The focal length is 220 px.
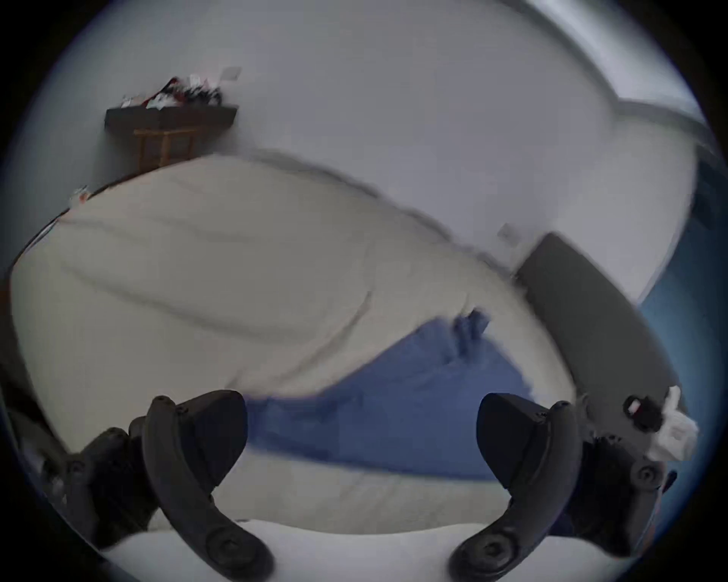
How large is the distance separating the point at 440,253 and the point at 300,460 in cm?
104.7

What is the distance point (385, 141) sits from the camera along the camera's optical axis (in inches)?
41.06

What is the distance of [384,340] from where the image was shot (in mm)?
414

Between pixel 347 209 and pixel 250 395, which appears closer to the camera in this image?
pixel 250 395

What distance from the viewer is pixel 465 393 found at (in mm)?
405

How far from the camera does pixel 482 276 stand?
1154mm

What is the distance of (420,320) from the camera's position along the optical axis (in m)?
0.522

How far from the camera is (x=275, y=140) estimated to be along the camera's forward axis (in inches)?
41.89

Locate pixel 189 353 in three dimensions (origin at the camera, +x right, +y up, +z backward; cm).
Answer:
(-23.1, -8.2, -21.7)

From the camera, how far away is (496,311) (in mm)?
861

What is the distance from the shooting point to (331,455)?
21.7cm

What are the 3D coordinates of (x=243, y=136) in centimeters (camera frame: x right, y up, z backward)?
(-79.6, 102.8, -103.1)

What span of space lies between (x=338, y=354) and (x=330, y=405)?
0.091 metres

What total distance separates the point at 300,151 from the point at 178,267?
1.159 metres

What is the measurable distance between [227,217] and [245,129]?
1.113 meters

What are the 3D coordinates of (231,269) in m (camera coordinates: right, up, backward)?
(-0.249, 0.042, -0.355)

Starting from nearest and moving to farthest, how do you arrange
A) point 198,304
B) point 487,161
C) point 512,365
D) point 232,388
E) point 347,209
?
point 232,388 → point 198,304 → point 512,365 → point 347,209 → point 487,161

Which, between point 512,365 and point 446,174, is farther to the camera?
point 446,174

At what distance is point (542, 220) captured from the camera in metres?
1.155

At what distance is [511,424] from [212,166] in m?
1.052

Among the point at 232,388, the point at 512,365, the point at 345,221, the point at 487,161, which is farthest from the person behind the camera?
the point at 487,161

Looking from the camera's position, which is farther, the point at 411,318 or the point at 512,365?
the point at 512,365

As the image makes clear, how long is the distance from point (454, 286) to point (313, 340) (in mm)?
648
